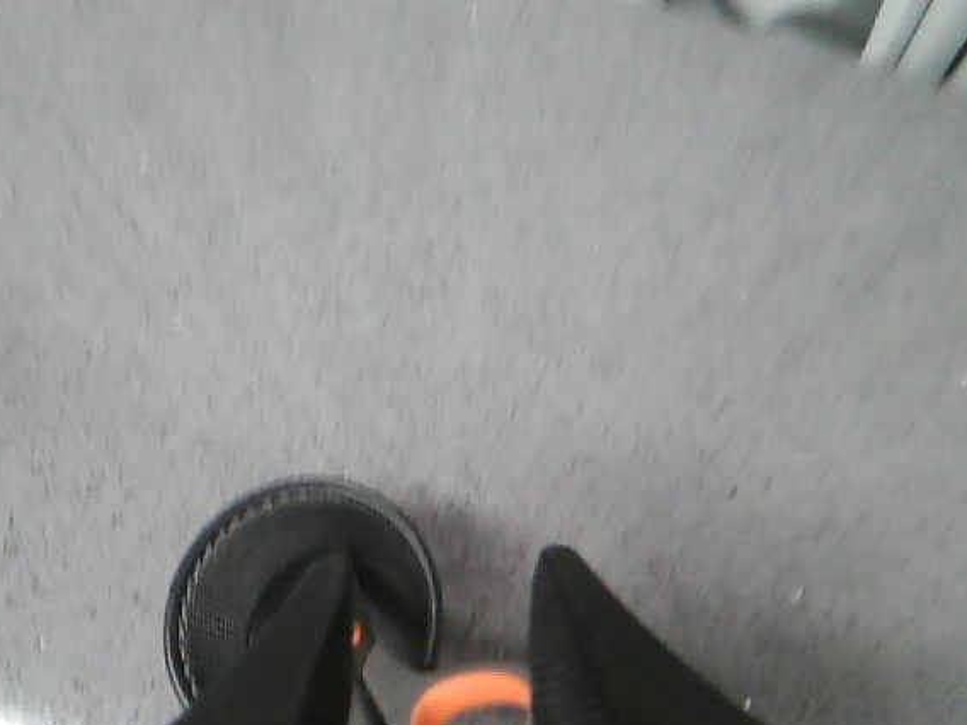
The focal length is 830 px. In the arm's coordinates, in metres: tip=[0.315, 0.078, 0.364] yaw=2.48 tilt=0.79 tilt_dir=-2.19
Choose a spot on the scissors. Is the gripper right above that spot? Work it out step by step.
Scissors: at (400, 705)
Going straight down, the gripper lands at: (467, 696)
Gap right in the image ≈ -0.019 m
Gap up in the image ≈ -0.002 m
Image right, in the arm's axes = (cos(yaw), sin(yaw)) = (cos(2.48), sin(2.48)) = (-0.789, 0.614)
Image up, in the arm's axes = (-sin(yaw), cos(yaw)) = (-0.614, -0.789)
Move = gap right × image right + gap up × image up = -0.019 × (-0.789, 0.614) + (-0.002) × (-0.614, -0.789) = (0.016, -0.010) m
Goal = tip + move = (0.315, 0.078) + (0.016, -0.010) = (0.331, 0.068) m
Distance to move = √(0.016² + (-0.010)²) = 0.019 m
Lined up (within 0.02 m)? 0.019 < 0.02, so yes
